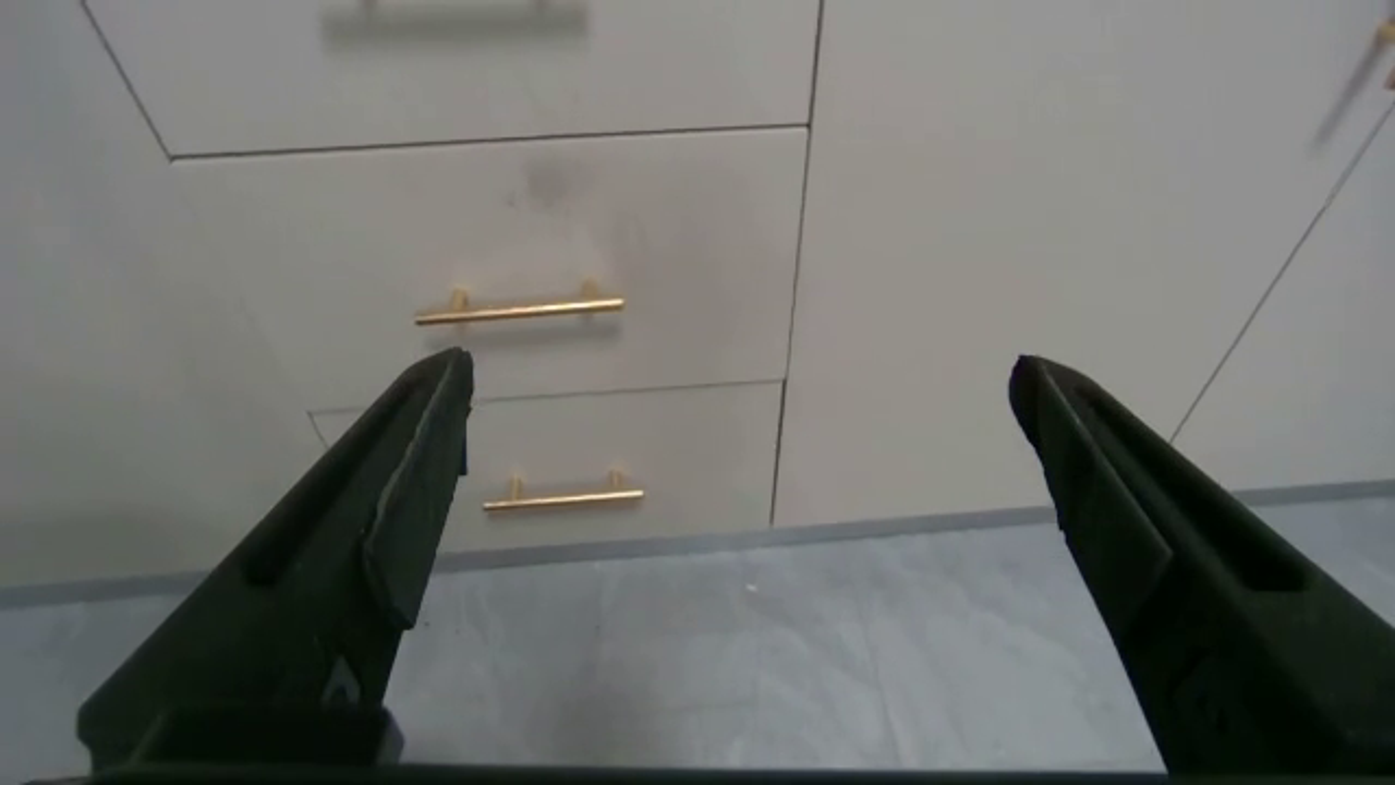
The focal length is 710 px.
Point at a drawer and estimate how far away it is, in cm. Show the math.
Position in the image: (264, 75)
Edge pixels: (129, 78), (809, 78)
Size in pixels = 809 - 129 = 680 px
True size: about 38.3 cm
Distance from the camera = focal length * true size / size in pixels = 710 * 38.3 / 680 = 40.0 cm
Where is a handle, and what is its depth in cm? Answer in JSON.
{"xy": [617, 493], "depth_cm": 67.4}
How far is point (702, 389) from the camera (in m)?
0.599
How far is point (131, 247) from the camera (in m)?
0.460
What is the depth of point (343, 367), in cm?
54.8
